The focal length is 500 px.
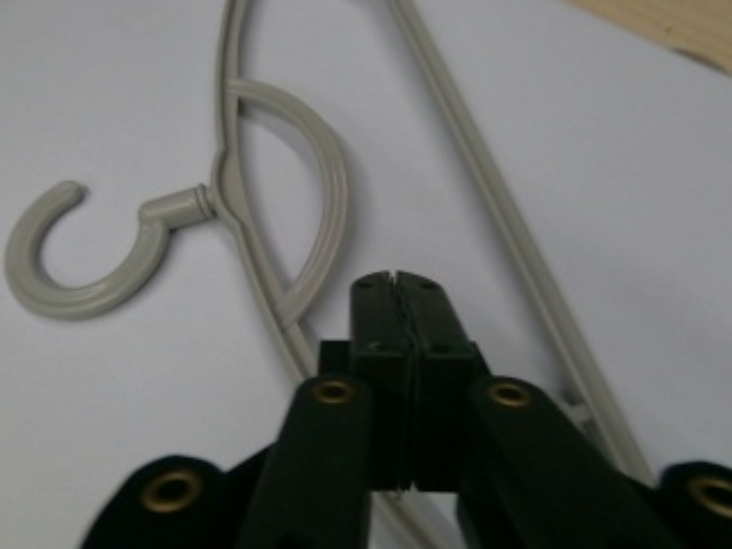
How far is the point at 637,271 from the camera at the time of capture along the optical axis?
0.590 feet

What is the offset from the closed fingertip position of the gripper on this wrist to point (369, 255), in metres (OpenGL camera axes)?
(-0.002, 0.014, -0.075)

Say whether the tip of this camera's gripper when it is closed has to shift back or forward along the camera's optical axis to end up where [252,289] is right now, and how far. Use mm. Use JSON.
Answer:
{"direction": "forward", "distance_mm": 70}

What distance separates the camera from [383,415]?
0.249ft

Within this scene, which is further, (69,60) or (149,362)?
(69,60)

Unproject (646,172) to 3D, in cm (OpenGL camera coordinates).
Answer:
(10.9, 4.0, -19.8)

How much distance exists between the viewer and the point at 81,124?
22.3cm

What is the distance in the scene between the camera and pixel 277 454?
0.058 meters

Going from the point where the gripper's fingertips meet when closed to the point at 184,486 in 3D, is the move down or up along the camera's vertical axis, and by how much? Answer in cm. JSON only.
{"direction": "down", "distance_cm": 1.8}

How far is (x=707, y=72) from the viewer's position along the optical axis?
8.60 inches

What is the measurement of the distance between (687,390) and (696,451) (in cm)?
1.9

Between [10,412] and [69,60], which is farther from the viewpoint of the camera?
[69,60]

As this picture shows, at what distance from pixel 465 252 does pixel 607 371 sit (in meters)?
0.061

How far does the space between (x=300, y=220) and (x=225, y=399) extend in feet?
0.241

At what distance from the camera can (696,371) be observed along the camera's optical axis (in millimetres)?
164

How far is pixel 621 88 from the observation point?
0.711 feet

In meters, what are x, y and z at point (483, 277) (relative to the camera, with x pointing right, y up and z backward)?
(0.042, -0.001, -0.181)

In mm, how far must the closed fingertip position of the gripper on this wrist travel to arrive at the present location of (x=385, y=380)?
38

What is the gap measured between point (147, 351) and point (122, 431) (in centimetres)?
2.8

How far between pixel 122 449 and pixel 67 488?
0.020 m

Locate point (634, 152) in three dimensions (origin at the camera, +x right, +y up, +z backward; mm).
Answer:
(107, 49, -202)

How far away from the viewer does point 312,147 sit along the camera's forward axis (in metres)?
0.211

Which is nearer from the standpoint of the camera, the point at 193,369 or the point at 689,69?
the point at 193,369

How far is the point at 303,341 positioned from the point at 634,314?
11.4 cm

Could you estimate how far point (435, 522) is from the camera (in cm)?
14.4
